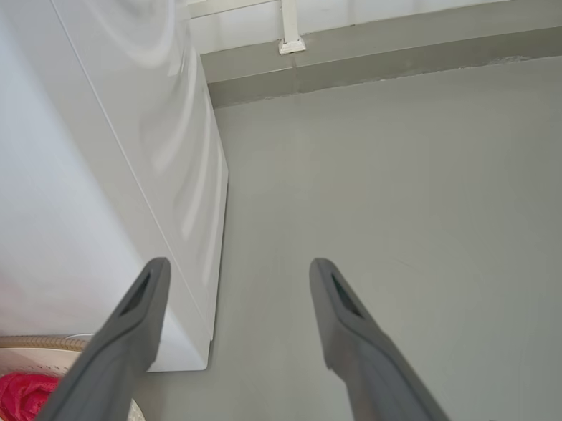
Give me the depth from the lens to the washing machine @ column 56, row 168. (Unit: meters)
0.192 meters

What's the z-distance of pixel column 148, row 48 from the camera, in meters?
0.312 meters

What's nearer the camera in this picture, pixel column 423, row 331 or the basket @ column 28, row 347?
the basket @ column 28, row 347

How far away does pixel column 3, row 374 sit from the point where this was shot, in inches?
13.8 inches

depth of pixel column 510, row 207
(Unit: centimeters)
55.5 centimeters

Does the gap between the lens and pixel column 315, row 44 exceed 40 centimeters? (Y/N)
Y

